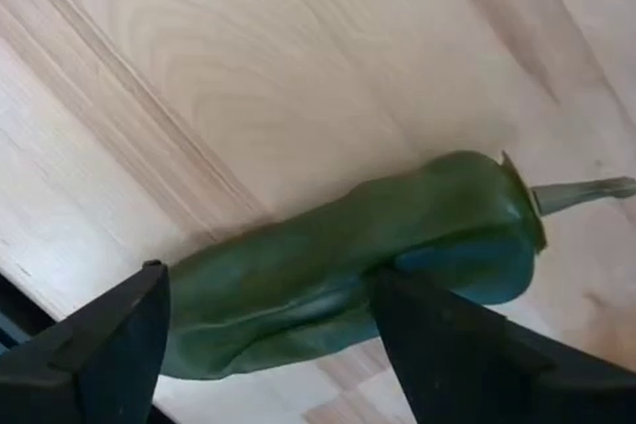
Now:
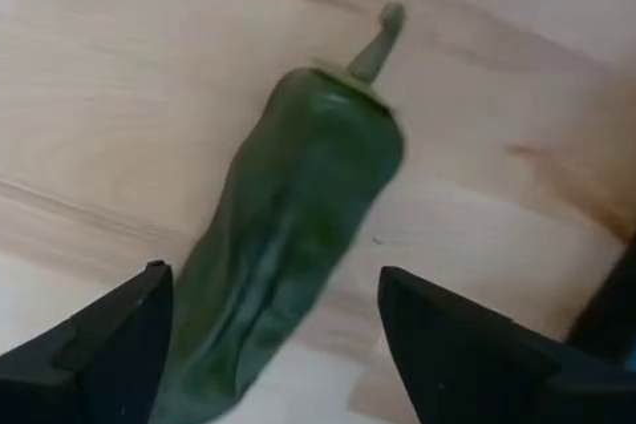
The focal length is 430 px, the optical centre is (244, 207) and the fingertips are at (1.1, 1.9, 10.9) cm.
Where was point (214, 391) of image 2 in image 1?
[206, 360]
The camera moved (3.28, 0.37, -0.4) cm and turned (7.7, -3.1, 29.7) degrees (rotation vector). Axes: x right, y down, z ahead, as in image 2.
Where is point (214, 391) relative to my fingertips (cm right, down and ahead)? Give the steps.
In image 1: (206, 360)
Lens distortion: small
With the camera's turn undone = (206, 360) rotated by (-7.7, 3.1, -29.7) degrees = (328, 419)
Parallax in x = 328 - 214 = 114 px
Pixels from centre = 328 - 244 = 84 px
Depth = (focal length × move right - pixels from centre × move ahead) / parallax = (430 × 3.28 - 84 × (-0.4)) / 114 = (1410.4 - (-33.6)) / 114 = 1444 / 114 = 12.7 cm
Right of the camera = (x - centre x) × depth / focal length = (214 - 244) × 12.7 / 430 = -0.9 cm
Down from the camera = (y - centre y) × depth / focal length = (391 - 207) × 12.7 / 430 = 5.4 cm
Offset = (right, down, depth) - fingertips = (-0.9, 5.4, 12.7) - (1.1, 1.9, 10.9) = (-2.0, 3.5, 1.8) cm
Between the fingers? no
